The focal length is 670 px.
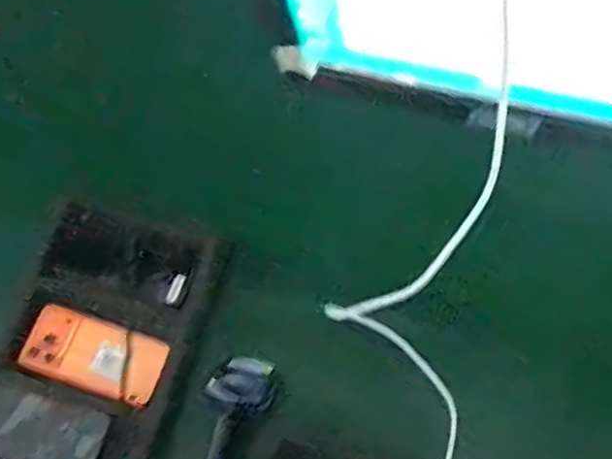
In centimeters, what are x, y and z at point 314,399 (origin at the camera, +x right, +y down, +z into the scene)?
(0.9, 18.1, 70.3)

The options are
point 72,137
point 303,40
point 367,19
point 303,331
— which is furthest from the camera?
point 72,137

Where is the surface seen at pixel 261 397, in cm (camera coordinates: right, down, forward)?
(-4.9, 18.6, 73.6)

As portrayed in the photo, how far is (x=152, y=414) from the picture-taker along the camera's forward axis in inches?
30.74

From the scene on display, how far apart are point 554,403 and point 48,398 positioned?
0.57 m

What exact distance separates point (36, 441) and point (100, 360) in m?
0.11

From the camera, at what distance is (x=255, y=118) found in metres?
0.80

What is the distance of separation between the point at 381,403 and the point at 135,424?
297 mm

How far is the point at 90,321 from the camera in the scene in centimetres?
82.4

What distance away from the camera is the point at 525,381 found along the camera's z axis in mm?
641

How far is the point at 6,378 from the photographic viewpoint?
2.618 ft

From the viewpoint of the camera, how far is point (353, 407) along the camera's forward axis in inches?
26.57

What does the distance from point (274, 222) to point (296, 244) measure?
39 millimetres

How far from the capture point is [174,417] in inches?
30.49

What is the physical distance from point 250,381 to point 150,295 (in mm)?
168

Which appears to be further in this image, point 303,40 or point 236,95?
point 236,95

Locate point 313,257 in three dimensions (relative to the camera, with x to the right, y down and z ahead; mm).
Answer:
(10, 33, 773)

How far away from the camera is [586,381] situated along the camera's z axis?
63.0cm

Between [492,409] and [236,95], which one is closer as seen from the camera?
[492,409]

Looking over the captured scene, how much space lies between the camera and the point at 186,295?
32.10 inches

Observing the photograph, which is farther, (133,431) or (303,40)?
(133,431)

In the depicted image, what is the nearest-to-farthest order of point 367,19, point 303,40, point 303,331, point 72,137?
1. point 367,19
2. point 303,40
3. point 303,331
4. point 72,137

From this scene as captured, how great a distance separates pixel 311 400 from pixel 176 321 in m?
0.20
